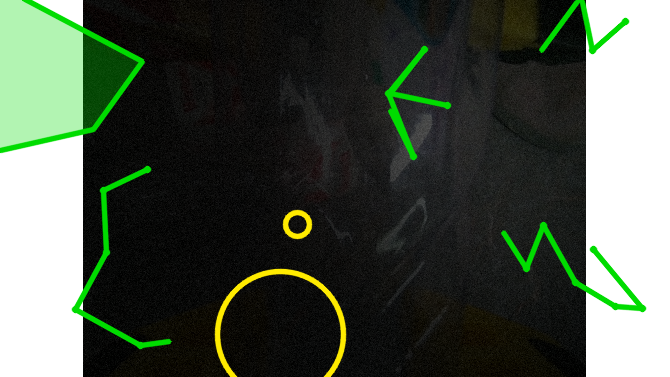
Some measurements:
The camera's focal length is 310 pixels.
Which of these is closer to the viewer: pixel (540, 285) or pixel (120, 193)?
pixel (120, 193)

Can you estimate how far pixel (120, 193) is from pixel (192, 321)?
13.8 centimeters

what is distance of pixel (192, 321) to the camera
7.1 centimeters

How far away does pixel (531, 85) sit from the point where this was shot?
35.2 centimeters

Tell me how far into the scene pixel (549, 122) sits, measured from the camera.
35.6 centimeters

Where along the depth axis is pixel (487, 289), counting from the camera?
28.4 centimeters

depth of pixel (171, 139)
21.2 centimeters

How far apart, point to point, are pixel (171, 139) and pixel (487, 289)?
29.4 centimeters

